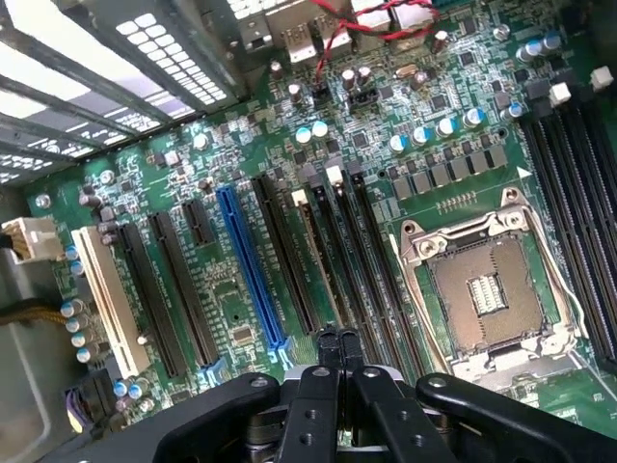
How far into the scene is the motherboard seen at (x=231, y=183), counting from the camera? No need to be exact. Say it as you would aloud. twenty-one centimetres
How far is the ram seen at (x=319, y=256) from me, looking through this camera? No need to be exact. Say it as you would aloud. twenty-one centimetres
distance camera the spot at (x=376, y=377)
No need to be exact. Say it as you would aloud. eleven centimetres
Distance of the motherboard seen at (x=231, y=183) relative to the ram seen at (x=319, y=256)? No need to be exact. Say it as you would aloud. six centimetres
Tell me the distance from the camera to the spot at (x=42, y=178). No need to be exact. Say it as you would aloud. twenty-two centimetres
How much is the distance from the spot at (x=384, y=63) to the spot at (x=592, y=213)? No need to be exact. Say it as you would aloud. fourteen centimetres
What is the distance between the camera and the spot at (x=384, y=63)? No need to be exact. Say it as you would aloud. twenty centimetres
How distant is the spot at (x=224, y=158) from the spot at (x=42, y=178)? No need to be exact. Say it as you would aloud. eleven centimetres
